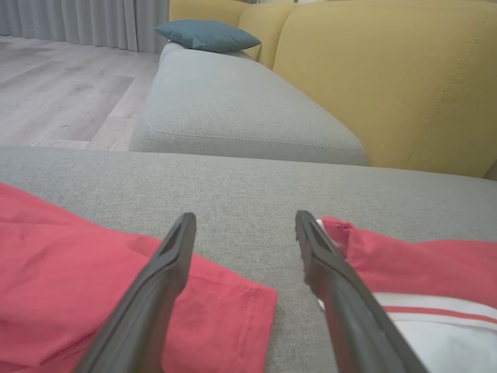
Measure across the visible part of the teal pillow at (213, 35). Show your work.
True size: about 65.1 cm
Edge pixels: (156, 27), (260, 42)
Size in the image = sqrt((260 - 156)^2 + (42 - 27)^2) = 105 px
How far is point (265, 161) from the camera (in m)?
0.384
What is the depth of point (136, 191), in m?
0.254
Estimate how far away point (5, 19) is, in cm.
261.0
